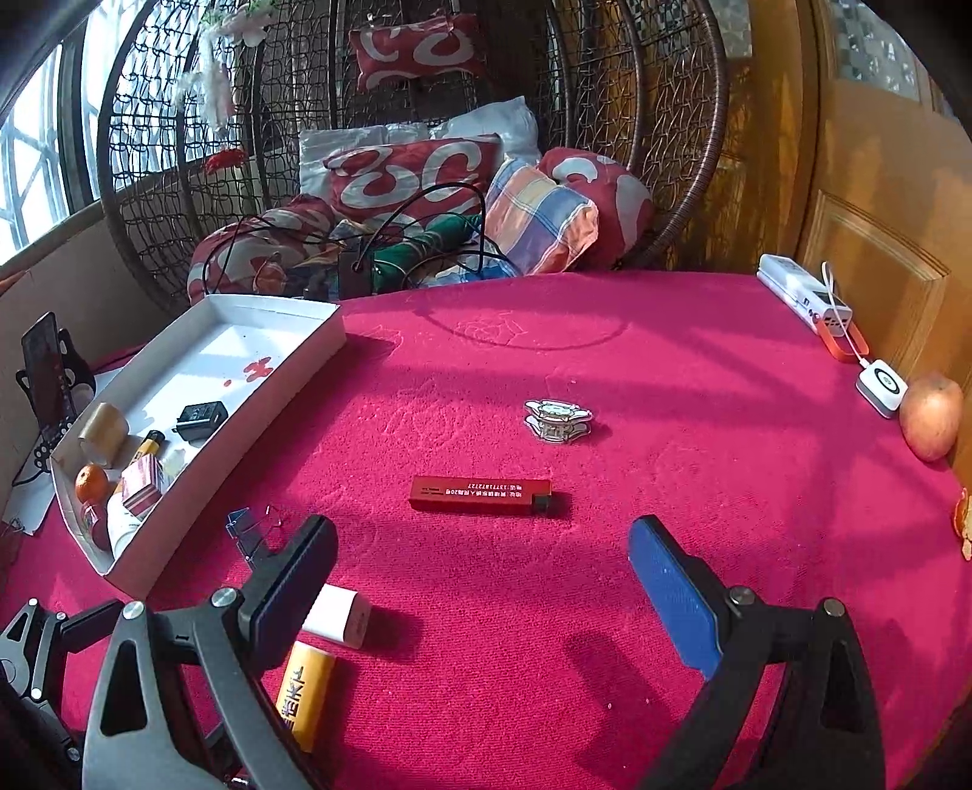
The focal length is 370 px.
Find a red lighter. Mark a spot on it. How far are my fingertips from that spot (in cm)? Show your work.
Where the fingertips would meet: at (485, 513), depth: about 12.9 cm
Red lighter: at (440, 494), depth: about 19.8 cm
Ahead = object depth - fingertip depth = 19.8 - 12.9 = 6.9 cm
Right of the fingertips: about -2.4 cm
Down from the fingertips: about 0.9 cm
Straight-line distance = sqrt(ahead^2 + right^2 + down^2) = sqrt(6.9^2 + (-2.4)^2 + 0.9^2) = 7.4 cm
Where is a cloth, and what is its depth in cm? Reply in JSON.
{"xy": [541, 223], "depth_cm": 41.3}
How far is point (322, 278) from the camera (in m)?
0.423
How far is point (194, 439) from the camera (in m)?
0.245
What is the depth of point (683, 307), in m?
0.342
